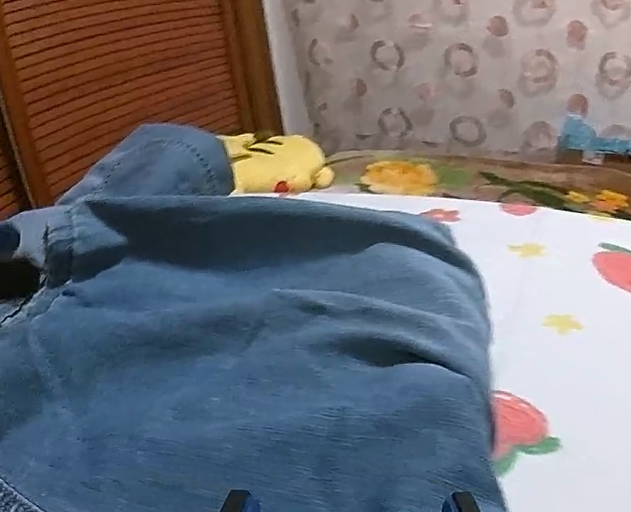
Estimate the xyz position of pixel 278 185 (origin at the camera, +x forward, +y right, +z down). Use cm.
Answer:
(120.9, -8.8, -17.2)

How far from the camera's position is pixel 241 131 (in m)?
1.396

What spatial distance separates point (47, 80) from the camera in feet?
2.784

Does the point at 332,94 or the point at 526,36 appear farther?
the point at 332,94

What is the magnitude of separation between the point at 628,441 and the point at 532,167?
134.1 cm

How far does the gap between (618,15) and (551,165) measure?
0.812 metres

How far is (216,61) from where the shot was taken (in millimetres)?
1280

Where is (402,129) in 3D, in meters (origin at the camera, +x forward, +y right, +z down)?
(2.209, 0.375, -0.579)

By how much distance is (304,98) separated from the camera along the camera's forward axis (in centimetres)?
237.2

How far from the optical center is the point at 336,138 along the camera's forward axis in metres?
2.394

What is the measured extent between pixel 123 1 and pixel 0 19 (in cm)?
31.3

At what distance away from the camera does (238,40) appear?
52.20 inches

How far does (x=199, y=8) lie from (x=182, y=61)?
0.163m

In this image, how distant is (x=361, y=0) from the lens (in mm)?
2007

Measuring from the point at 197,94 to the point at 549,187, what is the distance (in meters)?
0.943

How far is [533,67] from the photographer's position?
1.813 meters

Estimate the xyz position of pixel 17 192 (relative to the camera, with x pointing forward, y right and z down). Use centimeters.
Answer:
(84.4, -56.0, -15.2)

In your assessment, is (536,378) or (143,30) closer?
(536,378)

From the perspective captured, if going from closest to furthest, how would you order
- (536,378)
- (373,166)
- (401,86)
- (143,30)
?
(536,378)
(143,30)
(373,166)
(401,86)

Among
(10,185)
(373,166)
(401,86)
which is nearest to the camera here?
(10,185)

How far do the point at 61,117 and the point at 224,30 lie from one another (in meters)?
0.572

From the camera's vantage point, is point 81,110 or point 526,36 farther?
point 526,36

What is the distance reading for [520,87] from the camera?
6.142 feet
